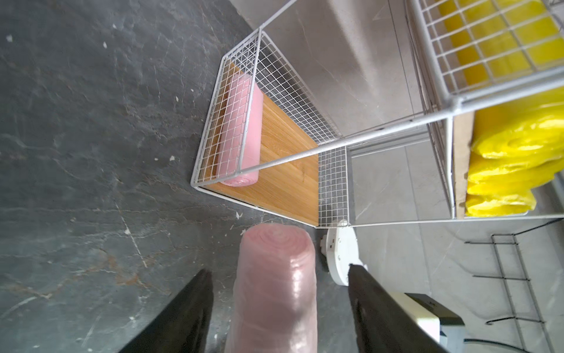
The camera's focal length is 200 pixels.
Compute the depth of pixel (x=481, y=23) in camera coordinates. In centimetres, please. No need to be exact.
10 centimeters

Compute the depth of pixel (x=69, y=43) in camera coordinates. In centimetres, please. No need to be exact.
17 centimeters

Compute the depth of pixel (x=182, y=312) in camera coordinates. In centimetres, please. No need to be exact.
7 centimeters

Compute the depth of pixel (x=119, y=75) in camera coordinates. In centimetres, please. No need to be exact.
19 centimeters

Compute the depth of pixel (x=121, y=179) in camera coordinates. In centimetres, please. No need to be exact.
18 centimeters

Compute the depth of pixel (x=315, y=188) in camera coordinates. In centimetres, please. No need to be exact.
46 centimeters

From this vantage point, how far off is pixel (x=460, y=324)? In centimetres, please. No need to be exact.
13 centimeters

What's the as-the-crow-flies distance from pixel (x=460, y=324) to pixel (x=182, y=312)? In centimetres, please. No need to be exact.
17 centimeters

